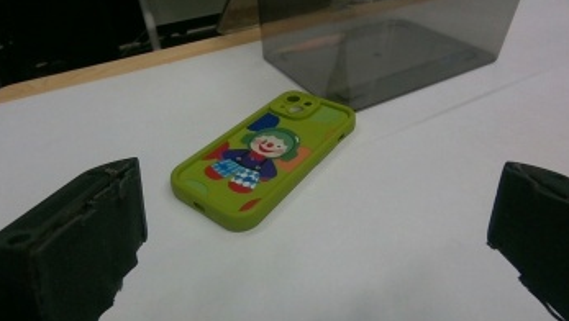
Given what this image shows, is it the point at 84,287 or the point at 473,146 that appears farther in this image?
the point at 473,146

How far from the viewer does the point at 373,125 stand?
0.31 metres

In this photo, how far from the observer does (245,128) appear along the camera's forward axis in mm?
290

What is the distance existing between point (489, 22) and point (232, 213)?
0.31m

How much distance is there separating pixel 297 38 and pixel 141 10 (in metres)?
1.44

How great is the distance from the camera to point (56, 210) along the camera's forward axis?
64 mm

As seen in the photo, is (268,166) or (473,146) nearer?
(268,166)

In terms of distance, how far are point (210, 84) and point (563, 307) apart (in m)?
0.35

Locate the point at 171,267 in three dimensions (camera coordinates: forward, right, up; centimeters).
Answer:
(20.4, -6.5, -6.2)

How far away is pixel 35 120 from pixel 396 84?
0.34 metres

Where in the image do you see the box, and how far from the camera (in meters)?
[387,30], 0.285 meters

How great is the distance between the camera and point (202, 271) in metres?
0.20

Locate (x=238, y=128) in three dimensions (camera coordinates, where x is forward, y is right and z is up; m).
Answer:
(0.287, -0.037, 0.026)

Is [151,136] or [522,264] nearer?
[522,264]

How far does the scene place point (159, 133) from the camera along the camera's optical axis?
0.31 m

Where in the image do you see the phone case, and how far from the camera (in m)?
(264, 159), 0.258 m

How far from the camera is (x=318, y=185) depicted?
252 mm

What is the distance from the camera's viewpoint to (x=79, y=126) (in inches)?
12.65

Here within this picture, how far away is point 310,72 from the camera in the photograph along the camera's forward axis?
334 mm
